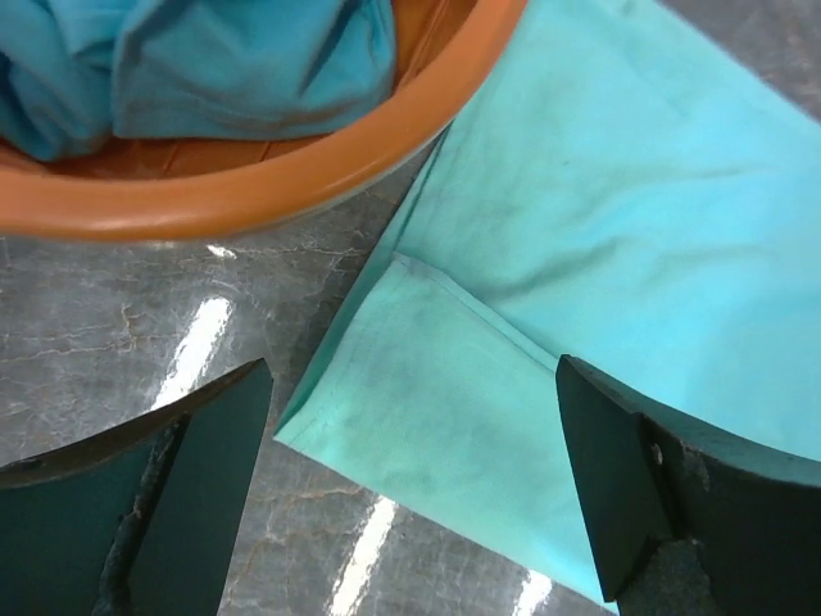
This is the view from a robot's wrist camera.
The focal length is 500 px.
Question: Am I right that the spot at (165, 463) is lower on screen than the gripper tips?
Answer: Yes.

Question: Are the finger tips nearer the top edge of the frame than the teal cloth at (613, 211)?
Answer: No.

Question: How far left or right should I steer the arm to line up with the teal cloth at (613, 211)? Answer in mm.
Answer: About 112 mm right.

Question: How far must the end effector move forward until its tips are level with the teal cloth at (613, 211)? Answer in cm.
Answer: Around 14.2 cm to go.

